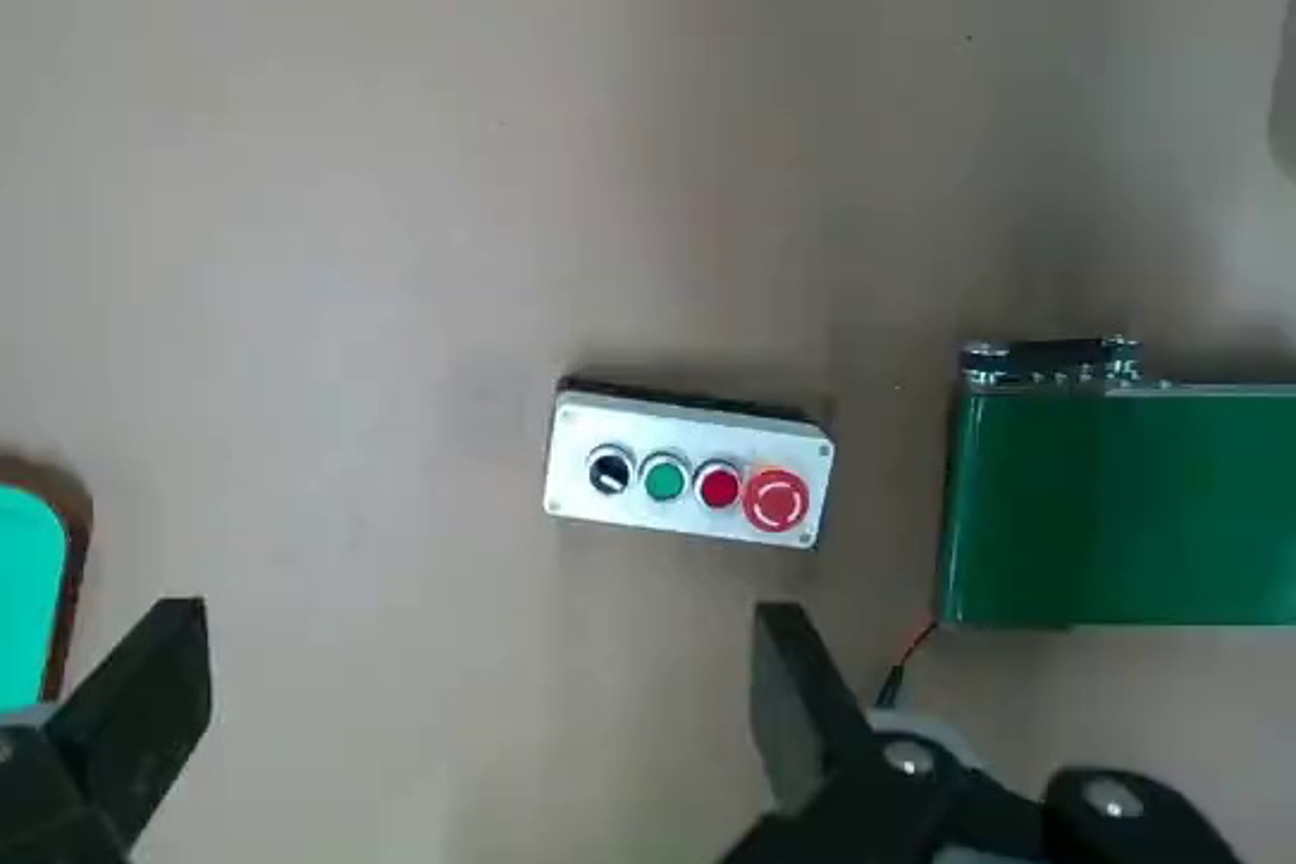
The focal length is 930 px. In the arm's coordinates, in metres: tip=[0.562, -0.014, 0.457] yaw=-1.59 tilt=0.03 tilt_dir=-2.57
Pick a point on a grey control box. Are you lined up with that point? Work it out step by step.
Grey control box: pixel (690, 466)
Where the gripper would land: (522, 285)
Offset right in the image ≈ 0.102 m
Offset up in the image ≈ -0.102 m
Image right, in the arm's axes = (cos(yaw), sin(yaw)) = (cos(-1.59), sin(-1.59)) = (-0.019, -1.000)
Image up, in the arm's axes = (-sin(yaw), cos(yaw)) = (1.000, -0.019)
Move = offset right × image right + offset up × image up = 0.102 × (-0.019, -1.000) + (-0.102) × (1.000, -0.019) = (-0.104, -0.100) m
New position = tip + move = (0.562, -0.014) + (-0.104, -0.100) = (0.458, -0.114) m
Length of the move = √((-0.104)² + (-0.100)²) = 0.144 m
Lined up (within 0.02 m)? 0.144 ≥ 0.02, so no
